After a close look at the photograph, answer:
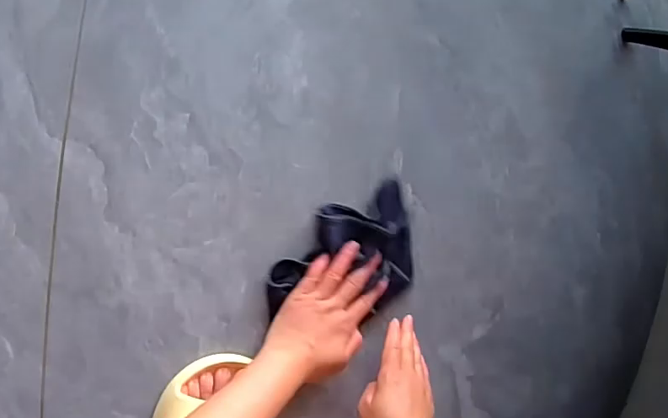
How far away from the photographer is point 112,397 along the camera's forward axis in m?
0.50

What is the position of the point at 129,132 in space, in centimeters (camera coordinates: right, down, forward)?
(-19.7, -7.9, 48.1)

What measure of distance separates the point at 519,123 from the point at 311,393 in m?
0.41

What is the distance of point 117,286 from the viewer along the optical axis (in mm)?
493

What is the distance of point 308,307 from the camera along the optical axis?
0.52 meters

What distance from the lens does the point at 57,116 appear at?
45.9cm

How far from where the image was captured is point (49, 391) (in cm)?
47.5

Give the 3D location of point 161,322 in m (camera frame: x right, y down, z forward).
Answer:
(-0.177, 0.117, 0.507)

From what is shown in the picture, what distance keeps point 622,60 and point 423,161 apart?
394 millimetres

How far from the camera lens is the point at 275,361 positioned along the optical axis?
1.506 ft

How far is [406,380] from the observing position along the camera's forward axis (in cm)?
47.7

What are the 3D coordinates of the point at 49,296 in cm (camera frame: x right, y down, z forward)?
(-29.0, 8.6, 47.0)

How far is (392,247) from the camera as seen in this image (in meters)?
0.56

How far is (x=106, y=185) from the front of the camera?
1.571 ft

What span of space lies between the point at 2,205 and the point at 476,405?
2.044ft
